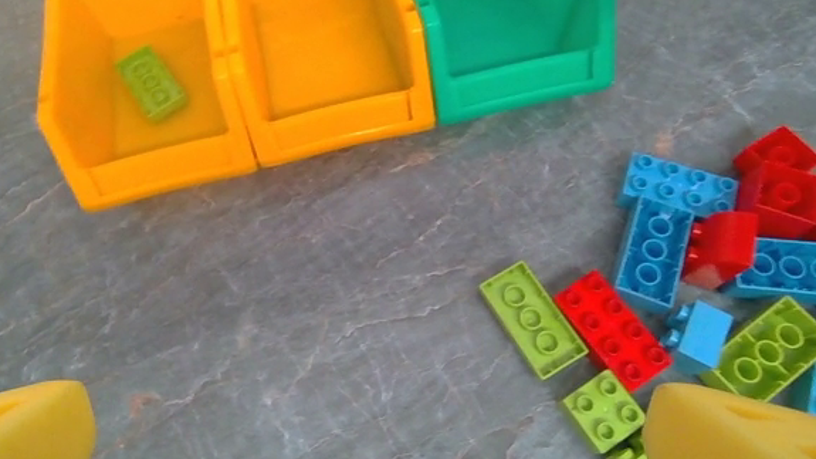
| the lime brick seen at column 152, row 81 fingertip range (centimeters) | 38.8 |
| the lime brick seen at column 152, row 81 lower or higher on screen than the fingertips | higher |
